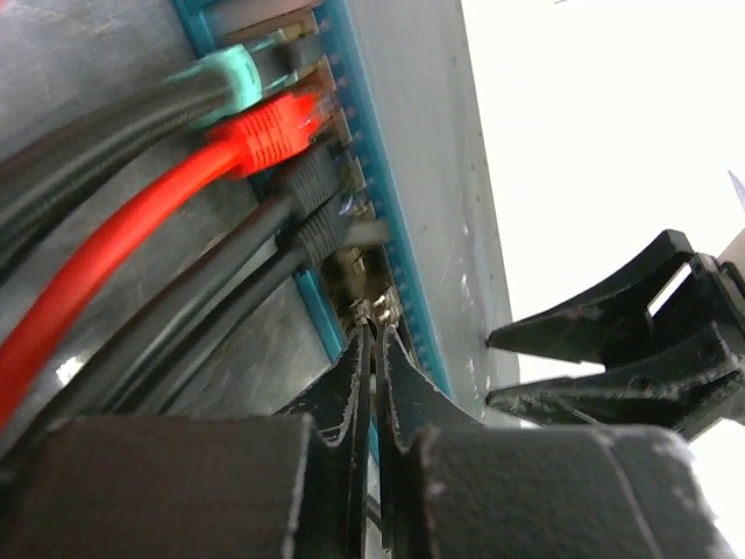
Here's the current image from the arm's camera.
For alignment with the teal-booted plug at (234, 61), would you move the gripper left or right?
left

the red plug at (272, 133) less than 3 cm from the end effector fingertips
Nope.

